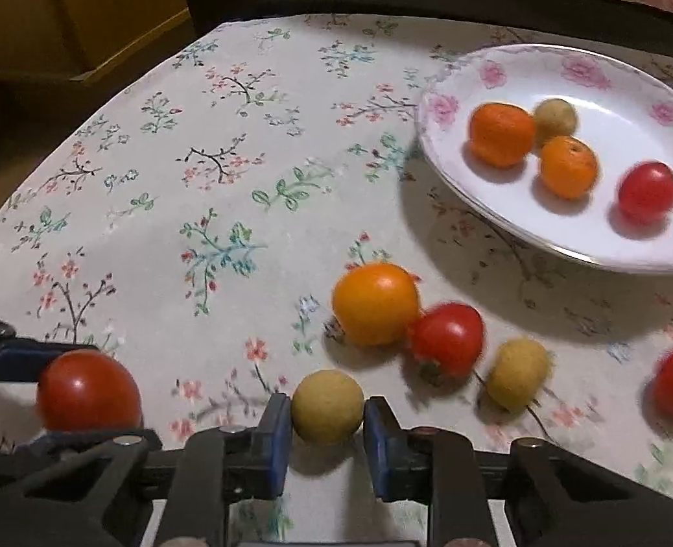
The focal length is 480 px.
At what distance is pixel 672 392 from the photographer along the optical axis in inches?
5.90

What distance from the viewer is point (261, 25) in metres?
0.384

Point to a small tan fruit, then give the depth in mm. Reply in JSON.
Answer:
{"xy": [327, 406], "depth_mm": 134}

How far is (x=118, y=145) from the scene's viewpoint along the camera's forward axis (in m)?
0.306

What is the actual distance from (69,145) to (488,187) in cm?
33.2

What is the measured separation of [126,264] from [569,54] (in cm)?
29.7

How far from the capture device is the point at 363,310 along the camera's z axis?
181mm

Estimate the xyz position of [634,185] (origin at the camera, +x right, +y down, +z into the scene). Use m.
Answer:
(0.143, -0.044, 0.199)

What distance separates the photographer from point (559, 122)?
23.2 cm

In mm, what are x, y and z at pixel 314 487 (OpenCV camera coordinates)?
(-8, 78, 165)

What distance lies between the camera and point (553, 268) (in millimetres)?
209

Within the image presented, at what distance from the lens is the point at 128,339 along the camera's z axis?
0.212 meters

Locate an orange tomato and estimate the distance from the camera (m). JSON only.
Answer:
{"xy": [374, 303], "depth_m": 0.180}

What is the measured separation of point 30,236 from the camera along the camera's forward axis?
0.860ft

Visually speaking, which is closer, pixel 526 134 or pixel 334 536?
pixel 334 536

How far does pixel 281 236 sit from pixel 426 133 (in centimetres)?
8.8

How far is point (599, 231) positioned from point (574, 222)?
0.014m

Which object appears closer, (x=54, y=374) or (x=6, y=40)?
(x=54, y=374)

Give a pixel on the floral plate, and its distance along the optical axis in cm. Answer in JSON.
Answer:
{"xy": [638, 111], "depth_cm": 24.9}
